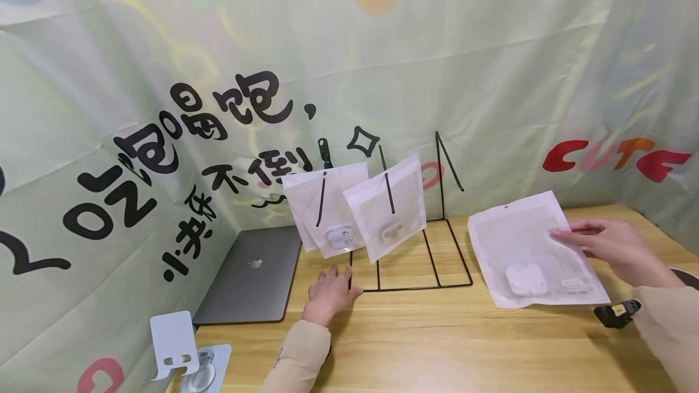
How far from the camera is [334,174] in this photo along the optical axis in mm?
480

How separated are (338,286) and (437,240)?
28.7cm

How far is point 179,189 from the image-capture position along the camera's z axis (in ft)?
1.782

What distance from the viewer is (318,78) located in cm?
45.4

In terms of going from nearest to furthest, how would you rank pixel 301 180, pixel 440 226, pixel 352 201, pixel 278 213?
1. pixel 352 201
2. pixel 301 180
3. pixel 440 226
4. pixel 278 213

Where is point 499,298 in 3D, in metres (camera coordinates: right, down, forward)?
(0.291, 0.213, 0.483)

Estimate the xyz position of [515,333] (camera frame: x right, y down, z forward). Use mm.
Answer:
(290, 260, 436)

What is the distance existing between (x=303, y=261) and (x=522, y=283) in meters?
0.476

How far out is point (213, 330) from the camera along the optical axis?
21.53 inches

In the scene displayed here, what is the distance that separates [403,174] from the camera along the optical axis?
1.493 feet

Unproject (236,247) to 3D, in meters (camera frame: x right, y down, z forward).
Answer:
(-0.317, 0.164, 0.744)

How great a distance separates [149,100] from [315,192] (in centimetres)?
35.1

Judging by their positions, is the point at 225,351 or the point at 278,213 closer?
the point at 225,351

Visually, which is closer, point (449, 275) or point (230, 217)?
point (449, 275)

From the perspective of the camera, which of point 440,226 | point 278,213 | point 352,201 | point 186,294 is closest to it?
point 352,201

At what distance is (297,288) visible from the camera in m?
0.602

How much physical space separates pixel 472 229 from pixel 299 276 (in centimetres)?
41.9

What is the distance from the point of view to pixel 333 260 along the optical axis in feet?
2.103

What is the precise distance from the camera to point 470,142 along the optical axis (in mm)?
517

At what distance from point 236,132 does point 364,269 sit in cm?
44.2

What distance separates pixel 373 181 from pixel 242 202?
1.362ft

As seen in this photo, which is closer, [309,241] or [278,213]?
[309,241]

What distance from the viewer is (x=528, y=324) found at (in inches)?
17.35
